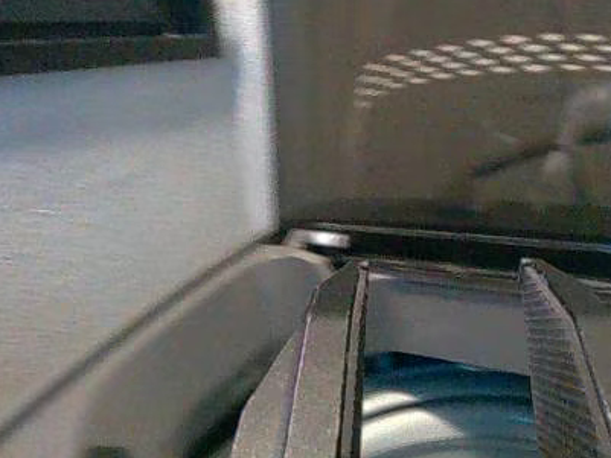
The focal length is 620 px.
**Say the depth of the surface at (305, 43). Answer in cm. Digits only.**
50.8

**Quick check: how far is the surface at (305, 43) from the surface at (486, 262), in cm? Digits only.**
23.4

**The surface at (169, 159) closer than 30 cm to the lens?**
no

